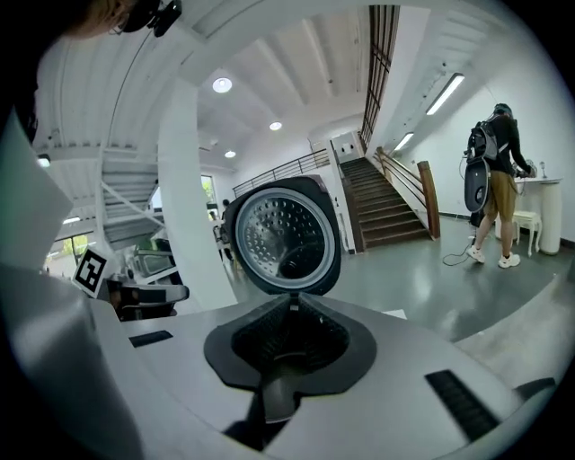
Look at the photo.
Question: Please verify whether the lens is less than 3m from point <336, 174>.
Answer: Yes.

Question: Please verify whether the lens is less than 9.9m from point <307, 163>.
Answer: Yes.

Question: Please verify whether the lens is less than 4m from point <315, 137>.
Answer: No.

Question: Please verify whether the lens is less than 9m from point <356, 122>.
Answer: Yes.

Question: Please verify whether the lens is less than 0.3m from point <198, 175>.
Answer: No.

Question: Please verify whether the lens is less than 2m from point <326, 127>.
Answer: No.

